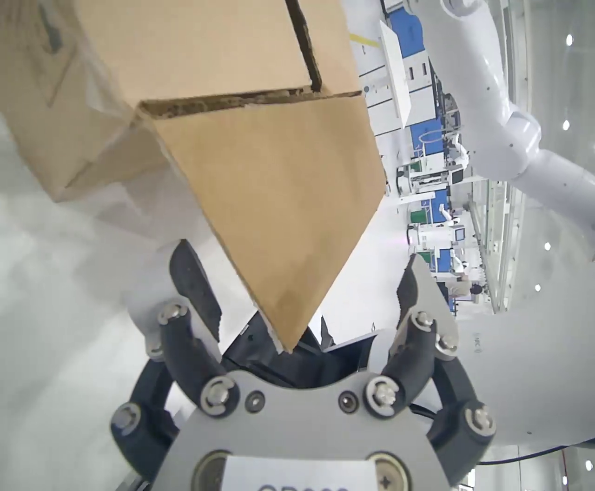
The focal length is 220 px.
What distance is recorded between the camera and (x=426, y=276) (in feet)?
0.34

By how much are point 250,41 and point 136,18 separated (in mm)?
57

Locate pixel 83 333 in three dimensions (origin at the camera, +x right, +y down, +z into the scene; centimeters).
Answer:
(-17.6, 7.1, 16.7)

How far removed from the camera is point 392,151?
4.10 metres

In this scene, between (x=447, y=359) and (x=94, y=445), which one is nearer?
(x=447, y=359)

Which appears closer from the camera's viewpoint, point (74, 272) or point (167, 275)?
point (167, 275)

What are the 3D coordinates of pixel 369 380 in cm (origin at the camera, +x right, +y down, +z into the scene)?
(1.9, 3.8, 6.2)

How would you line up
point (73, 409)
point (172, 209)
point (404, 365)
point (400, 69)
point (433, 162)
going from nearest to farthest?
point (404, 365) → point (73, 409) → point (172, 209) → point (400, 69) → point (433, 162)

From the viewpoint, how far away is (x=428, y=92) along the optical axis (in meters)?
2.29

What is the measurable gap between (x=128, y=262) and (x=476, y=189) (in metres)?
7.05

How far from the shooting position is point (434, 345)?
76 millimetres

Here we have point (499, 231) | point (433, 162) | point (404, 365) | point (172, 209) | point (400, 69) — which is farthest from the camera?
point (499, 231)

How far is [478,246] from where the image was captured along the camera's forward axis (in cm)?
573.4

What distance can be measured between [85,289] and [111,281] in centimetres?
1.9

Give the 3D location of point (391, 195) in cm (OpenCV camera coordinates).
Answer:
(157.3, -89.8, 393.4)

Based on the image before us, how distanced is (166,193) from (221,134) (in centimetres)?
17.4

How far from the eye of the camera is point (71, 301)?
16.3 centimetres

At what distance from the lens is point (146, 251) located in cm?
21.0

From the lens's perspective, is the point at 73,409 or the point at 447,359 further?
the point at 73,409

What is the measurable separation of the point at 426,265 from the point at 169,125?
12.3cm

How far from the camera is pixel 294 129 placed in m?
0.14

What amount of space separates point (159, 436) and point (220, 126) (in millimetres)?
113

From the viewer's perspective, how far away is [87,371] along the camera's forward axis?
16.6 cm
